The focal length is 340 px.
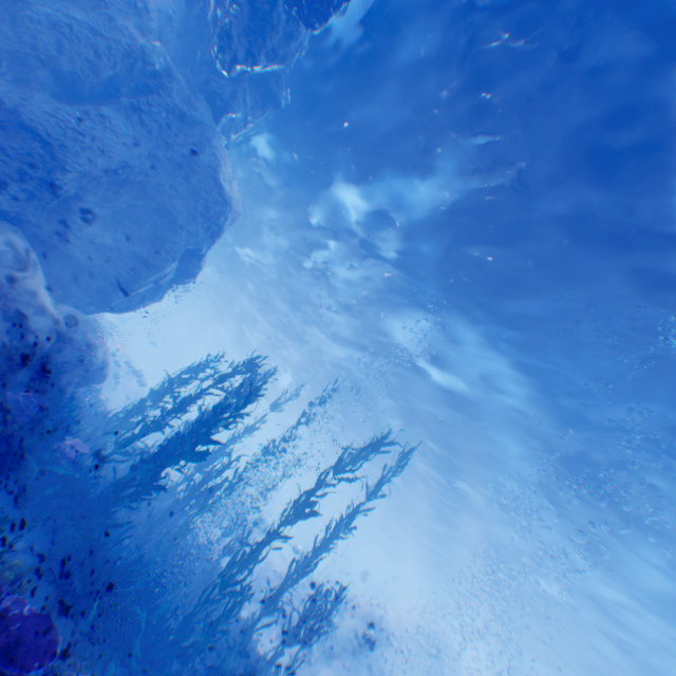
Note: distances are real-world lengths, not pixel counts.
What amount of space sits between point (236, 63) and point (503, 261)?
31.1ft

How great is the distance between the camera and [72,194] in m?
9.48

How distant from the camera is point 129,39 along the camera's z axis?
9039 mm

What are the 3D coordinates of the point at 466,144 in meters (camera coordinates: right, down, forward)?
(3.35, -5.07, 8.84)

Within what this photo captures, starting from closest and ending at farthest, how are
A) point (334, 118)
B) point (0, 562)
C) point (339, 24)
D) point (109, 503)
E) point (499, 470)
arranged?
point (0, 562) < point (109, 503) < point (339, 24) < point (334, 118) < point (499, 470)

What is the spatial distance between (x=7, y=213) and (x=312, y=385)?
2211cm

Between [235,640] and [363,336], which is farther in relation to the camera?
[363,336]

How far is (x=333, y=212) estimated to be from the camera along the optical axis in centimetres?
1414

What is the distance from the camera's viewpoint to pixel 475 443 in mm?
16234

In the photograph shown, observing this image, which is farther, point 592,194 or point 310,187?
point 310,187

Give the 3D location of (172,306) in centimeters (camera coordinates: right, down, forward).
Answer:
(-2791, -526, 5706)

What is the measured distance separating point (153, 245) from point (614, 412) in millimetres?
15749

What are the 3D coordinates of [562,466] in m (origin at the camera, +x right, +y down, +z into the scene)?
(8.62, 4.93, 12.98)

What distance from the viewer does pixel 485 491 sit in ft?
59.6

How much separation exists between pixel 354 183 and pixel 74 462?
12342mm

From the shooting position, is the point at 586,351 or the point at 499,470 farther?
the point at 499,470

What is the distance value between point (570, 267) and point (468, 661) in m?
63.8

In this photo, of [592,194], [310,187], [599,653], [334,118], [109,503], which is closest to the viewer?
[592,194]

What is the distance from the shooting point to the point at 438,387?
15797 mm

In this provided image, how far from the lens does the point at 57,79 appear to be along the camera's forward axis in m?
8.68

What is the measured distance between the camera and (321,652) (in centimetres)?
2344

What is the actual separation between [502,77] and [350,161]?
18.0 feet

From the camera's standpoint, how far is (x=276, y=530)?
879 centimetres
